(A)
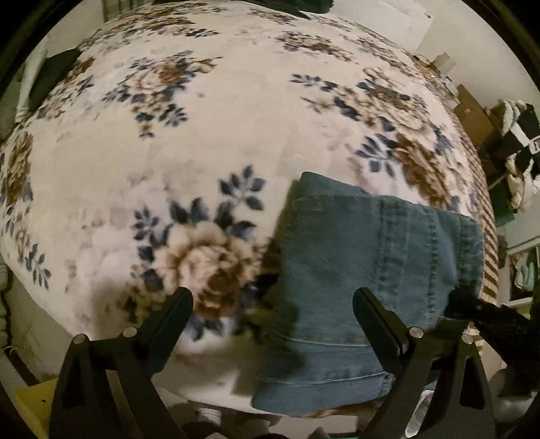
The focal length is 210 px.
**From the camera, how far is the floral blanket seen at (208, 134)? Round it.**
Estimated at 21 centimeters.

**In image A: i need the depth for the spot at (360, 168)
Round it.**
It's about 24 centimeters away.

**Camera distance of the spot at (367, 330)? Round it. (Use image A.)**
The depth is 9 centimeters.

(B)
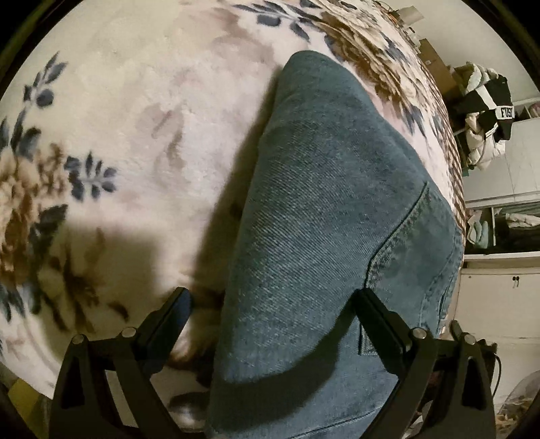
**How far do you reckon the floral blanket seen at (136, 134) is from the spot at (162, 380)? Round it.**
16 centimeters or so.

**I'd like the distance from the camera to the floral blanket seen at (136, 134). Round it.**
The camera is 9 centimeters from the floral blanket seen at (136, 134).

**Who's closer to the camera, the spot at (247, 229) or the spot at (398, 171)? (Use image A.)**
The spot at (247, 229).

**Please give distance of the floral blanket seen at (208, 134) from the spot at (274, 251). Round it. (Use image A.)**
~15 centimeters

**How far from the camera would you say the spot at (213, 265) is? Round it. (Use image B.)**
Roughly 12 centimeters from the viewpoint.

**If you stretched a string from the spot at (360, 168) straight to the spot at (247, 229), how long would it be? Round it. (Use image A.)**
Close to 17 centimeters.

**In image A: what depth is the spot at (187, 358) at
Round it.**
About 15 centimeters from the camera.

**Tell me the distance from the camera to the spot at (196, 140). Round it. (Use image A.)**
21 centimeters.

